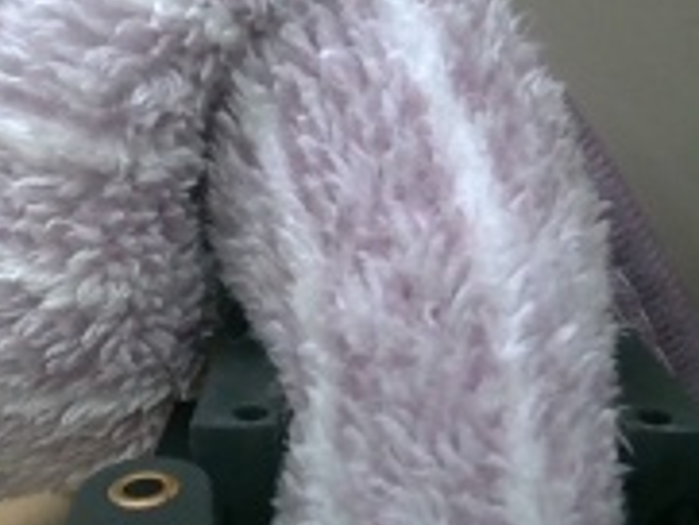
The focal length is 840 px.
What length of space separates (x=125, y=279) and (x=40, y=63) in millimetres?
24

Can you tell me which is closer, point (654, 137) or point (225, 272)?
point (225, 272)

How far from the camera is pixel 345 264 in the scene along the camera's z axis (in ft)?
0.27

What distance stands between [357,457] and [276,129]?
3.5cm

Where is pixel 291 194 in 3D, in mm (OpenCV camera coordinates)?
(-6, -7, 86)

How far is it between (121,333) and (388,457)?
37 mm

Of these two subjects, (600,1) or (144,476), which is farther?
(600,1)

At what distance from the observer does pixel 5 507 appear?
4.33 inches

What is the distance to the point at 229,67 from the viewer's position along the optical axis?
9.0cm

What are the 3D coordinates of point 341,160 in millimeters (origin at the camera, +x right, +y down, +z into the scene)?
(-1, -10, 84)

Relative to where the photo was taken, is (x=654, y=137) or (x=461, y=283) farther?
(x=654, y=137)

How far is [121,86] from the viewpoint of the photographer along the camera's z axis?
87 mm

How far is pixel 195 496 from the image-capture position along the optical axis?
0.238 ft

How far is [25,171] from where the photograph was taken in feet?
0.29

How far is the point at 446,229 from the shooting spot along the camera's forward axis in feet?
0.26

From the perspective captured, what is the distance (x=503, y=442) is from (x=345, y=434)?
1.5 centimetres

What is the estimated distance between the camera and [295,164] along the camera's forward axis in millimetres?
86

